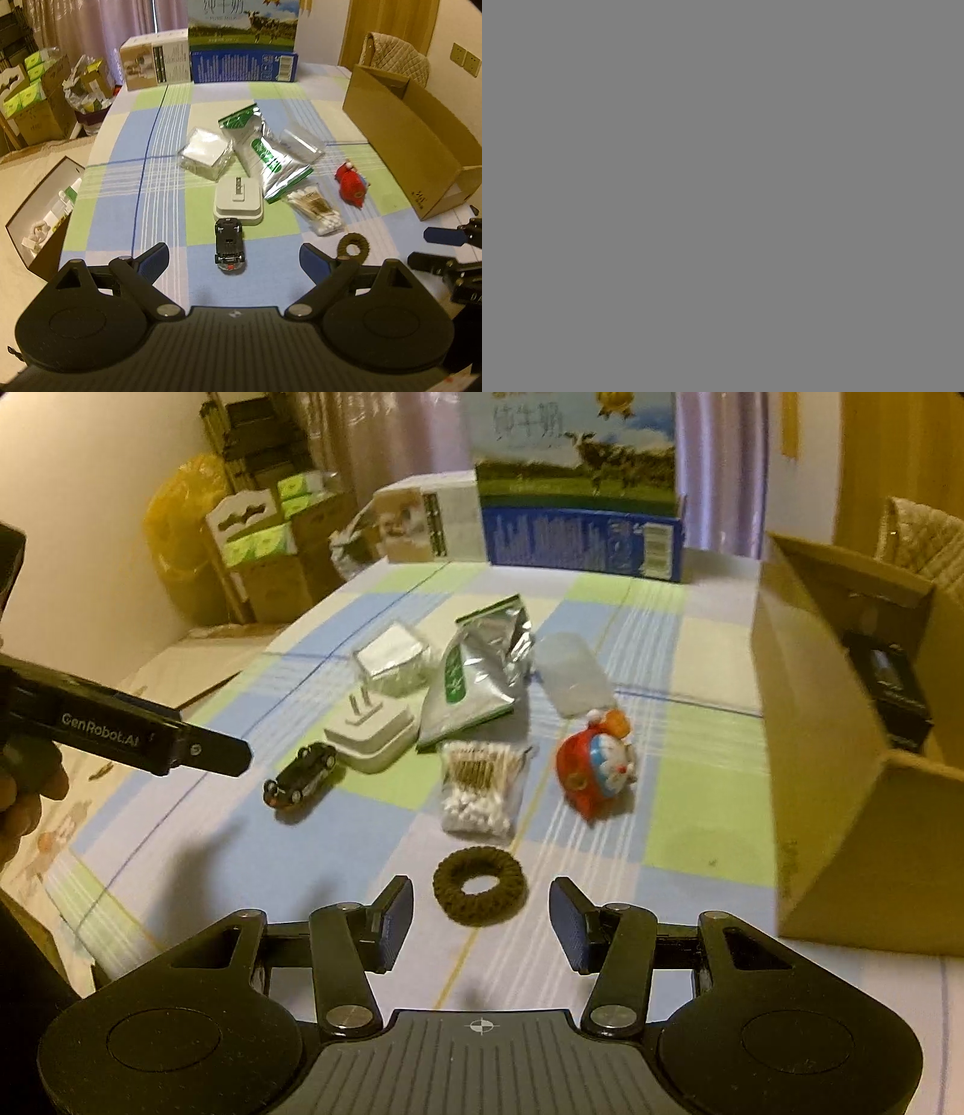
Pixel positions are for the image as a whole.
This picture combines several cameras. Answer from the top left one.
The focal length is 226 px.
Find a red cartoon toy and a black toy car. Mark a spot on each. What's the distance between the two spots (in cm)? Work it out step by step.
Red cartoon toy: at (352, 185), depth ≈ 29.0 cm
Black toy car: at (229, 246), depth ≈ 25.0 cm
Difference in the image plane ≈ 18.8 cm
Depth difference = 29.0 - 25.0 = 4.0 cm
Total distance = √(difference in the image plane² + depth difference²) = √(18.8² + 4.0²) = 19.2 cm
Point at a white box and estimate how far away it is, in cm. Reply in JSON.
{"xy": [155, 62], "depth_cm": 48.3}
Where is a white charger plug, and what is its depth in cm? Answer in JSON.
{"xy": [238, 201], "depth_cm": 28.0}
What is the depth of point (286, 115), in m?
0.46
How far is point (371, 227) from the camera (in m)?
0.29
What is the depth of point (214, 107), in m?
0.47
